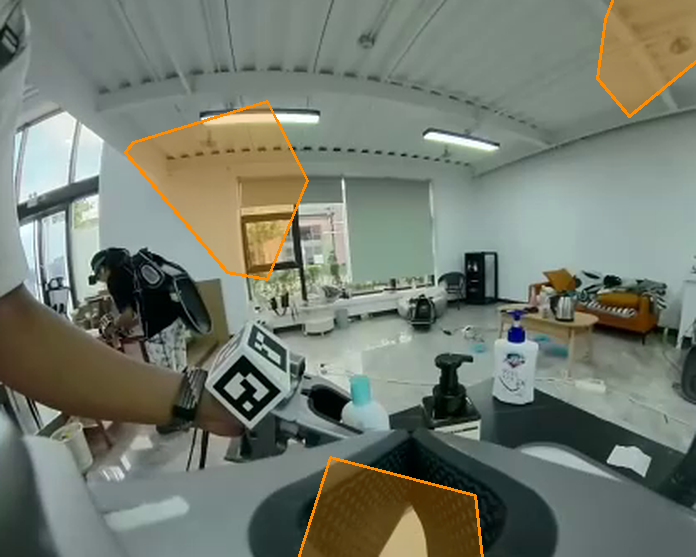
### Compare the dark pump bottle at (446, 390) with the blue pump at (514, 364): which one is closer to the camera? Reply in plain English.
Going with the dark pump bottle.

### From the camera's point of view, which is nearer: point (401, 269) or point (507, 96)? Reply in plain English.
Point (507, 96) is closest.

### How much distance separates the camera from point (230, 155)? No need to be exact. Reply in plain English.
Around 13 ft.

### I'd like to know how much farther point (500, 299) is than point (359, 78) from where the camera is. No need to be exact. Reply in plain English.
Approximately 7 ft.

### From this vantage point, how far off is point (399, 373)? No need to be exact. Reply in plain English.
It's 7 ft away.

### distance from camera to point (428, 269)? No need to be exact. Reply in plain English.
It's roughly 17 ft from the lens.

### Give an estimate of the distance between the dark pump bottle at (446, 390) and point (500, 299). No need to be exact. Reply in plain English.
My estimate is 17 ft.

